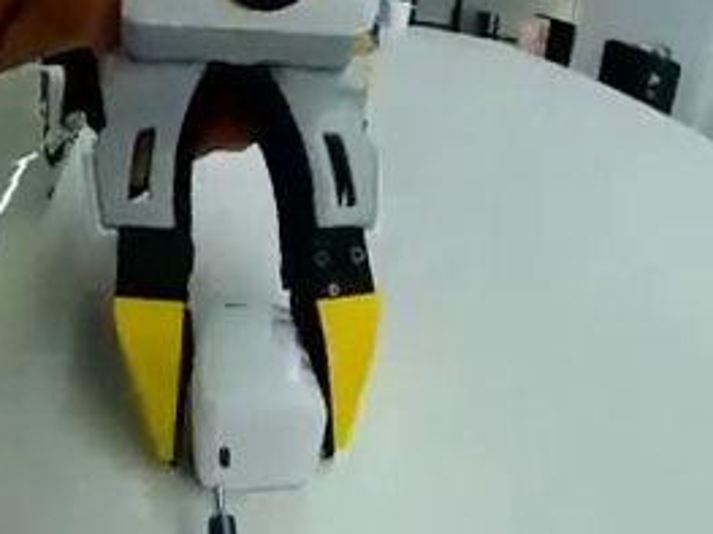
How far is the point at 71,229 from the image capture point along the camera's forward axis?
283 mm

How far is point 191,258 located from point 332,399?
0.059 metres

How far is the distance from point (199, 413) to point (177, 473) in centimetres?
2.8

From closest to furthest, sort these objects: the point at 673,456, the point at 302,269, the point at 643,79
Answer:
the point at 302,269
the point at 673,456
the point at 643,79

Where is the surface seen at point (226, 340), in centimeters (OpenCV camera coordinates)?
(-3.7, 2.1, 16.1)

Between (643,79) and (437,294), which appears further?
(643,79)

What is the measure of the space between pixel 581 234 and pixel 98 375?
0.328 meters

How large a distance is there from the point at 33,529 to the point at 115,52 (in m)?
0.152

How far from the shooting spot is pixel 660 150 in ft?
2.602

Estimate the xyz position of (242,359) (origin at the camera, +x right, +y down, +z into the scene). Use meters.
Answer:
(-0.032, 0.026, 0.156)

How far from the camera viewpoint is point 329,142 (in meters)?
0.187

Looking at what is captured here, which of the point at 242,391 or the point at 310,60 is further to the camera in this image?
the point at 310,60

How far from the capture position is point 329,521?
6.00 inches

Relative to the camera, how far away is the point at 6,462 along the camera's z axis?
0.478 feet

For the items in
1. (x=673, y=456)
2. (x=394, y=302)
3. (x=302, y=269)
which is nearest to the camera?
(x=302, y=269)

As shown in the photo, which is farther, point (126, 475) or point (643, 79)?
point (643, 79)

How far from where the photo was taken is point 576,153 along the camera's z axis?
1.987ft

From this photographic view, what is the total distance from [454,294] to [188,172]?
15.0 cm

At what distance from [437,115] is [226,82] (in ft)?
1.533

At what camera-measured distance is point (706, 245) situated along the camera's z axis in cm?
44.7

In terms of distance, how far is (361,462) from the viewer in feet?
0.573

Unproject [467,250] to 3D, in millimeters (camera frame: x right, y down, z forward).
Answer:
(64, -11, 325)

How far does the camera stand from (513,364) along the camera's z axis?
0.237 meters
